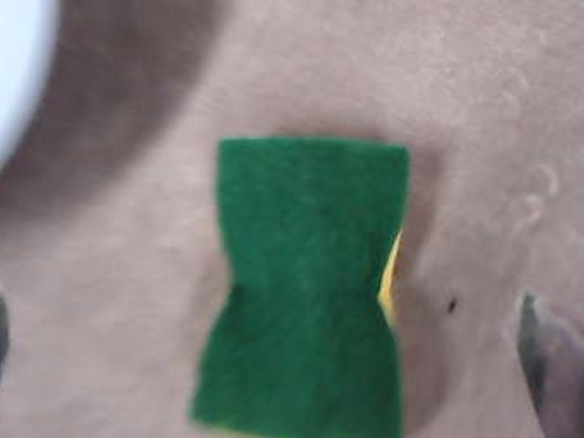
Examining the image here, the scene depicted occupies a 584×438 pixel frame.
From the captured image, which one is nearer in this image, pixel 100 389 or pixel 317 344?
pixel 317 344

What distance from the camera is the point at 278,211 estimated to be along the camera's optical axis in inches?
10.32

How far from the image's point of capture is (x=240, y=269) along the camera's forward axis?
0.27 meters

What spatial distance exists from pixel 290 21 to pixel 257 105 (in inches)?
1.53

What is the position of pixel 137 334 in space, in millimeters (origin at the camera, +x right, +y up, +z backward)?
(-58, -44, -294)

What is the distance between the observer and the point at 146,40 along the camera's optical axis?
0.32 metres

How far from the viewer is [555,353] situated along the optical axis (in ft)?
0.37

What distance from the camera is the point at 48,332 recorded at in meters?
0.30

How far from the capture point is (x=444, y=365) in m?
0.28

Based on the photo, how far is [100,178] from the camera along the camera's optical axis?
1.010ft

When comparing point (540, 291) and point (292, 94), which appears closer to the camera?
point (540, 291)

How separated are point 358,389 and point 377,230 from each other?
5.1cm

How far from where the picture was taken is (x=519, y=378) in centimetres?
12.0

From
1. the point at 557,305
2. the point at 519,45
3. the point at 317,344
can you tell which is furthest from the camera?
the point at 519,45

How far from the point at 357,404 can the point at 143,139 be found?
0.448 feet

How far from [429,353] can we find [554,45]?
0.13 meters

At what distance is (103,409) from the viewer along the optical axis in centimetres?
28.9

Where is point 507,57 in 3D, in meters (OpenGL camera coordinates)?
(0.084, 0.063, -0.299)

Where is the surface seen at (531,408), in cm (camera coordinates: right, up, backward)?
(3.5, -2.8, -11.7)

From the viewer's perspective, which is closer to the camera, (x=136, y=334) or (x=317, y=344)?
(x=317, y=344)

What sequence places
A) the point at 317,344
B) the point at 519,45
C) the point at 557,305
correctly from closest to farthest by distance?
1. the point at 317,344
2. the point at 557,305
3. the point at 519,45

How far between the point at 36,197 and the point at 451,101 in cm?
16.9
